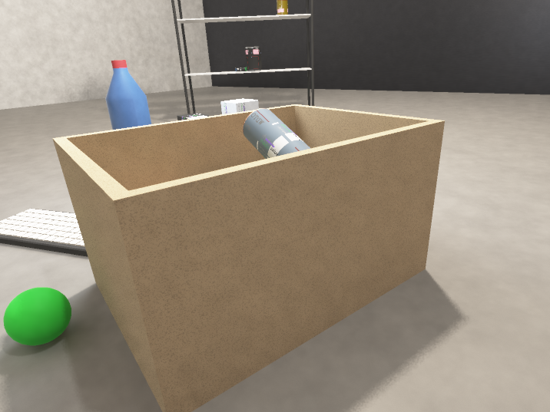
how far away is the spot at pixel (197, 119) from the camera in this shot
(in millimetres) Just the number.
567
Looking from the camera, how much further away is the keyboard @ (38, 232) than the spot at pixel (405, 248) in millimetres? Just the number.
216
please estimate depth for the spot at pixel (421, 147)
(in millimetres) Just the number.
442
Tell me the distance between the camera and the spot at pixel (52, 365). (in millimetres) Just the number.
405
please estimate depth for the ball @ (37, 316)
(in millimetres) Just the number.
408
